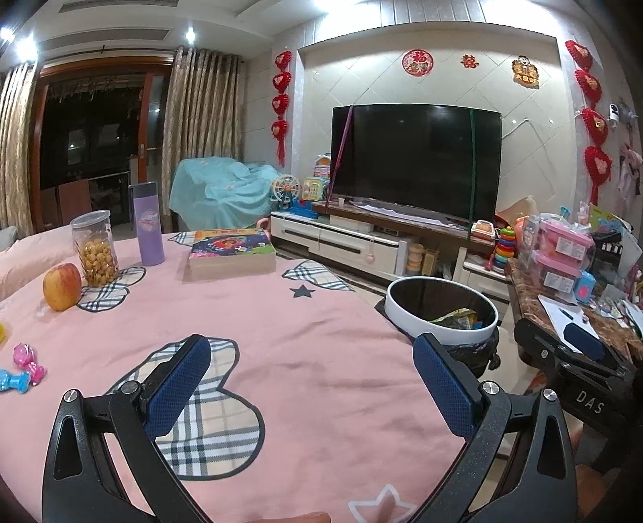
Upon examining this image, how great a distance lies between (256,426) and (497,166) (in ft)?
5.012

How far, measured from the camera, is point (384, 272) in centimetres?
149.4

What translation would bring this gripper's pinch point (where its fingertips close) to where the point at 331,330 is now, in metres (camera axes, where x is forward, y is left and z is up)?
(0.206, -0.030, -0.055)

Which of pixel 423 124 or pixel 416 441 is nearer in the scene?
pixel 416 441

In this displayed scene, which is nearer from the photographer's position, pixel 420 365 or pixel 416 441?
pixel 420 365

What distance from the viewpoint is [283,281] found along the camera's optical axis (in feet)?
1.537

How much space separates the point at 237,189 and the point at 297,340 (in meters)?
1.947

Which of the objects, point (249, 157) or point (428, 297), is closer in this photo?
point (428, 297)

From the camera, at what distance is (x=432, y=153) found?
4.078 feet

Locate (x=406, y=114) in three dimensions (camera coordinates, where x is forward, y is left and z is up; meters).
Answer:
(1.273, -0.610, 0.950)

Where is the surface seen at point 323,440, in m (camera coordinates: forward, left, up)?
(0.178, -0.012, -0.154)

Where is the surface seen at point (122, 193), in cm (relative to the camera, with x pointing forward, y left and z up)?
(266.2, 264.6, 101.7)

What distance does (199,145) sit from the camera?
2.319 m

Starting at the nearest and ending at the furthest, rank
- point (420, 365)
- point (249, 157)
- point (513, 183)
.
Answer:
point (420, 365), point (513, 183), point (249, 157)

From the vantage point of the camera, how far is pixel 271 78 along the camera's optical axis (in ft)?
6.855

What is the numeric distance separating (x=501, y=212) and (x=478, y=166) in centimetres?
30.1

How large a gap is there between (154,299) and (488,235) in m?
1.427

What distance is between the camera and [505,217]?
1.072 metres

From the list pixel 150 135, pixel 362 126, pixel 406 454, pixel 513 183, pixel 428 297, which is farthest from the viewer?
pixel 150 135

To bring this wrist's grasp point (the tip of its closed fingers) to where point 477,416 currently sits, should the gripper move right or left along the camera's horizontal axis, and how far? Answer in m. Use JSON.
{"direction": "right", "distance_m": 0.053}

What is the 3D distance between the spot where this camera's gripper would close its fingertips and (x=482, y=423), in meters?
0.098

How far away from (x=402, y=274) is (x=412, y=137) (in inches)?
34.07

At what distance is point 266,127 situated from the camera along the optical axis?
235.2 centimetres

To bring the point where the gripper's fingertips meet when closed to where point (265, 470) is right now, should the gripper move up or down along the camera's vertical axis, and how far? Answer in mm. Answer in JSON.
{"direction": "down", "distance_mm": 129}

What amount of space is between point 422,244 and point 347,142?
0.887m

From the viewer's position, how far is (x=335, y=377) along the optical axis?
252mm

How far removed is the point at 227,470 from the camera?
13.9 cm
